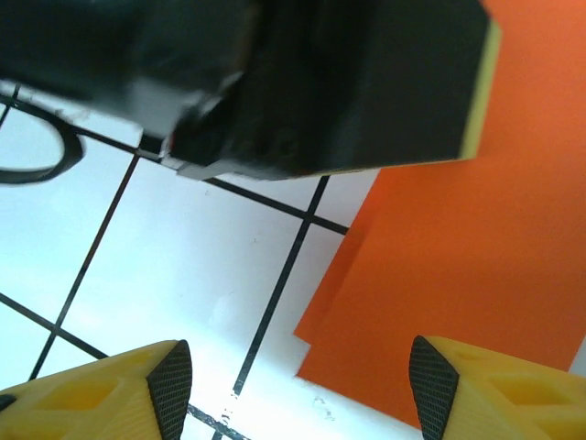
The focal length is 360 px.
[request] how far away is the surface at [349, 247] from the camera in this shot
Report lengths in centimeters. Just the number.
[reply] 16.0
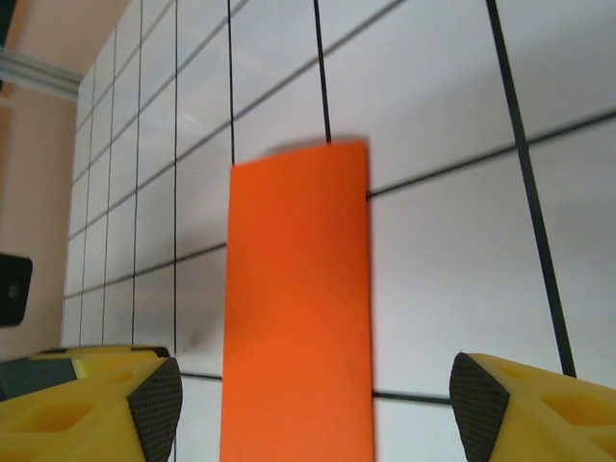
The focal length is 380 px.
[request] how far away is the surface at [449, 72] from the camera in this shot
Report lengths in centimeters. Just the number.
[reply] 17.6
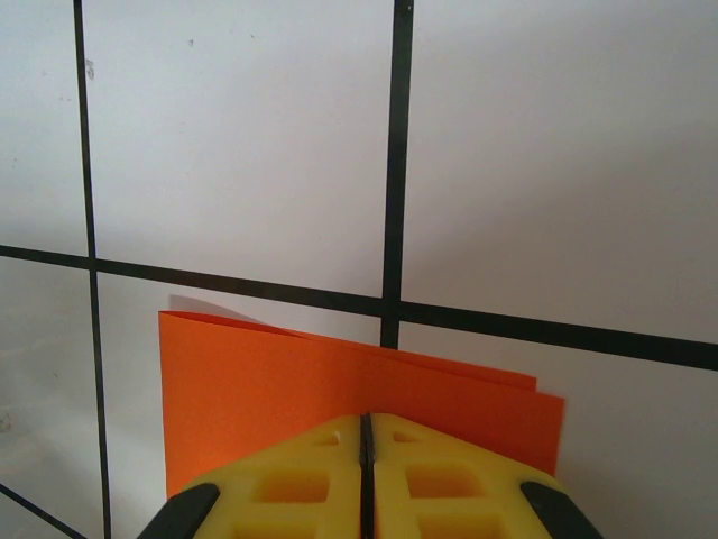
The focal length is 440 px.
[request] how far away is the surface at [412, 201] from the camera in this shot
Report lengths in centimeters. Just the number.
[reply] 8.4
